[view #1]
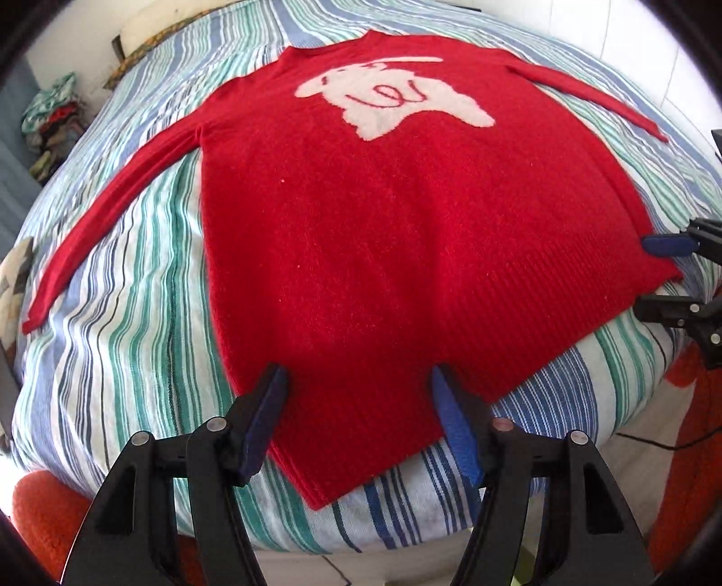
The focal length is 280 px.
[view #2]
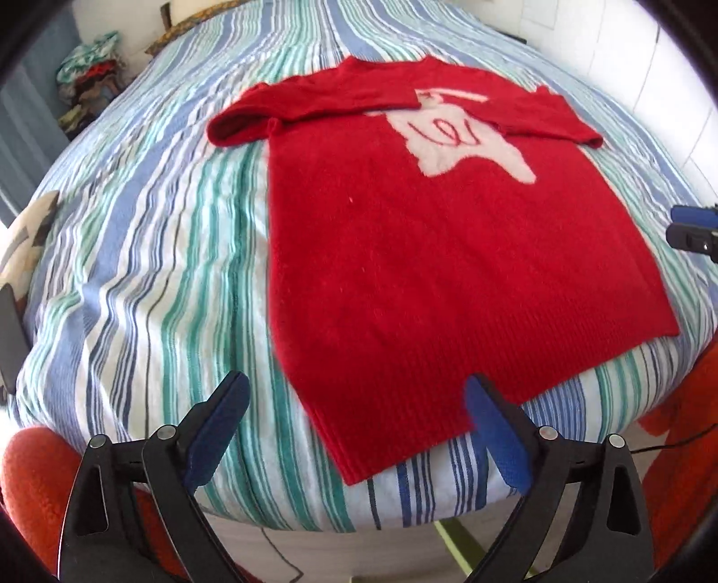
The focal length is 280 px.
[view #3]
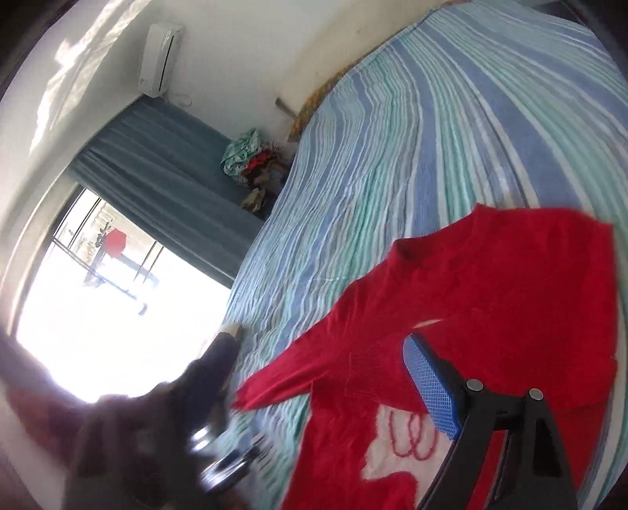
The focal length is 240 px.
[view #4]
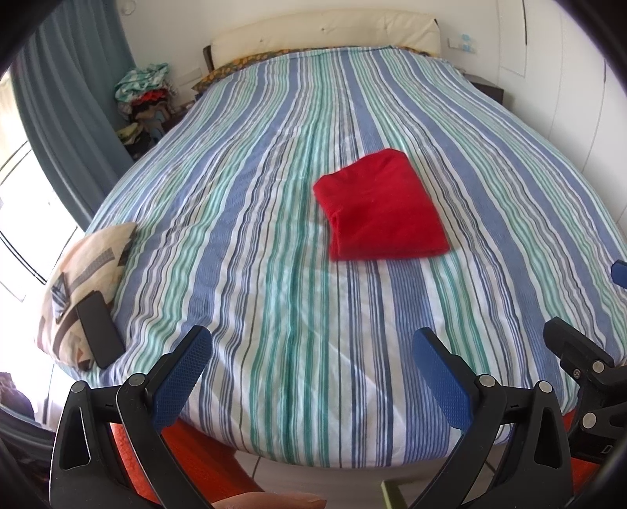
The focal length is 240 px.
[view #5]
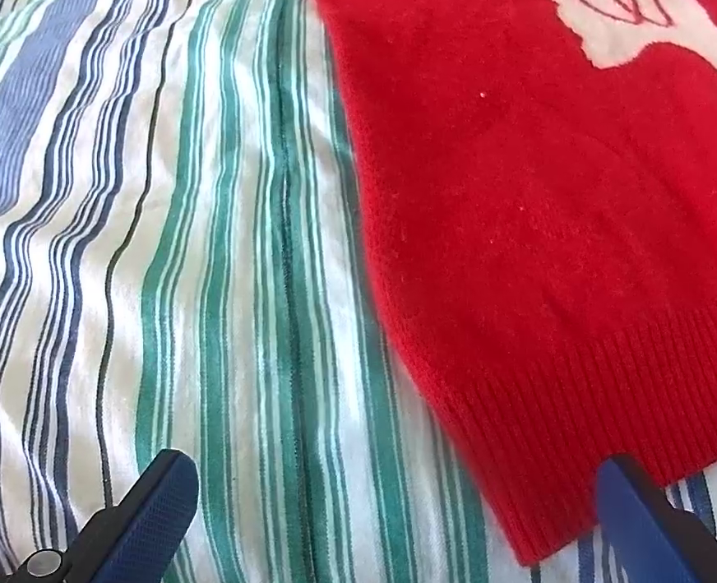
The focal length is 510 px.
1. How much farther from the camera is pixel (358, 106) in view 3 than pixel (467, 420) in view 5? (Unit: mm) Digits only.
897
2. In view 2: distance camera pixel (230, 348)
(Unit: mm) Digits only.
139
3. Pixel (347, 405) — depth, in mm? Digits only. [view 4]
240
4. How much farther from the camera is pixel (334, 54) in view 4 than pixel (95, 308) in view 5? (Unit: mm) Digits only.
970
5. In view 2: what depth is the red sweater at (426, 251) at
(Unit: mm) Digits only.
159
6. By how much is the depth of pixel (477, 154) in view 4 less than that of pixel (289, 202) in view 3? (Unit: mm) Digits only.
715
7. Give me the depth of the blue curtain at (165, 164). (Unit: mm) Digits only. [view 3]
1653
